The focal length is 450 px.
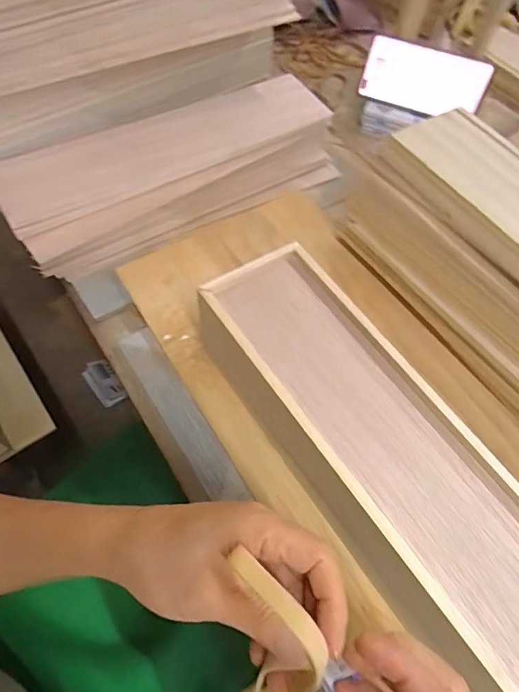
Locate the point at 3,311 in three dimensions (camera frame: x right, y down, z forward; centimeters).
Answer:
(-70.2, -9.4, 122.2)

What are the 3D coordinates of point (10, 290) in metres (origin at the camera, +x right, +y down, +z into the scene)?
(-0.686, -0.154, 1.228)

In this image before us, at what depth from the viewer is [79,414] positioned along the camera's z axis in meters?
1.149

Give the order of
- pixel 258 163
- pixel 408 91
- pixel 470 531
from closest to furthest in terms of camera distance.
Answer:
pixel 470 531 → pixel 258 163 → pixel 408 91

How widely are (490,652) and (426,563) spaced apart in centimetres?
5.5

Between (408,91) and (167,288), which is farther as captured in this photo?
(408,91)

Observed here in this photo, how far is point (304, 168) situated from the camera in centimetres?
58.9

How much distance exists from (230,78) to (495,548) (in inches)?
23.31

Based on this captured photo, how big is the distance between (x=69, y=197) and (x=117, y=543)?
1.118ft

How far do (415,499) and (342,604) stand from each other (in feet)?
0.375

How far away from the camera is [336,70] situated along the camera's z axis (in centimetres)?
71.4

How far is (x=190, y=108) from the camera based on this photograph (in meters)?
0.517

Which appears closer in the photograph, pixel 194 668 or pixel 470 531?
pixel 470 531

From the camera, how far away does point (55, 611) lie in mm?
371

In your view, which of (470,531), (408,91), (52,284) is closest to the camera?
(470,531)

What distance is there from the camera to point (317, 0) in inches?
29.94

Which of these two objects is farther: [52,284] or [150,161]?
[52,284]

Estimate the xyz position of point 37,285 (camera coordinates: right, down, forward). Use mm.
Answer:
(-613, -167, 1232)

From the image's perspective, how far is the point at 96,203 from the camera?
445 mm

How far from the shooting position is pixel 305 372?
1.127 ft

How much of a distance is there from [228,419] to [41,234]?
0.823 feet

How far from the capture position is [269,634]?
21.6 centimetres

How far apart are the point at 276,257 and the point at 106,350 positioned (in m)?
0.208
